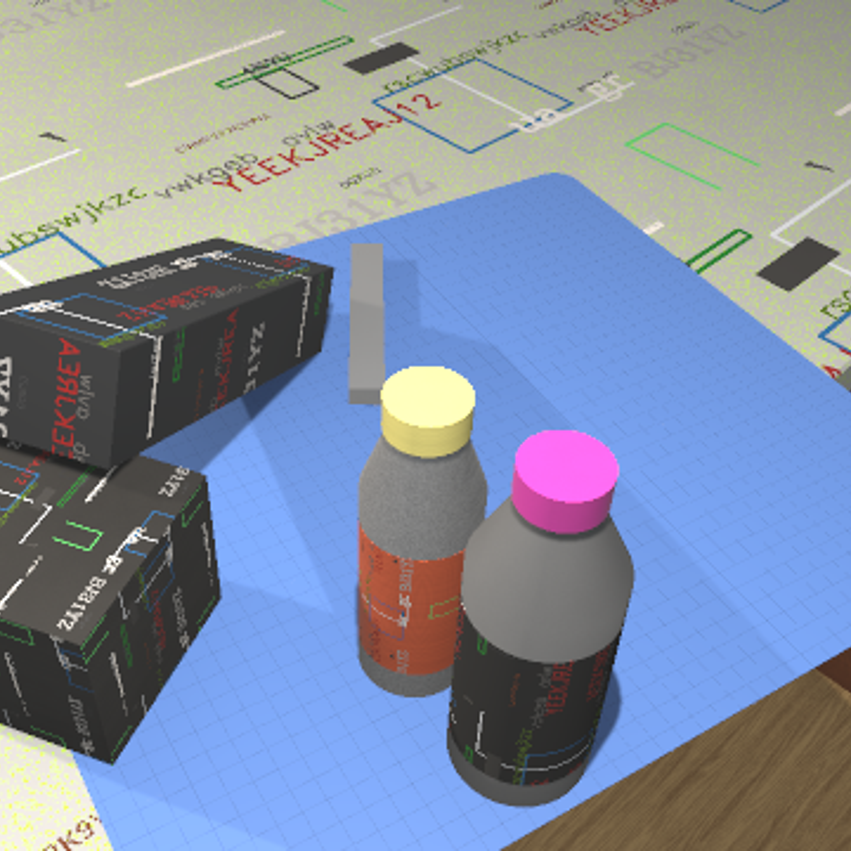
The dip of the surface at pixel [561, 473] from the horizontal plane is 0 deg.
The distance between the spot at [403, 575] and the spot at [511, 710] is 59 mm.
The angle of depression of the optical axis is 43 deg.
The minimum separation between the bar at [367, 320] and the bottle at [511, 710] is 169 mm.
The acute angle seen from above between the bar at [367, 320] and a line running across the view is 88 deg.
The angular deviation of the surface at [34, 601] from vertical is 90 deg.
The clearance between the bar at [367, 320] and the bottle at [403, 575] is 126 mm.
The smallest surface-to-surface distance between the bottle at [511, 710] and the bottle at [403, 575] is 7 mm.
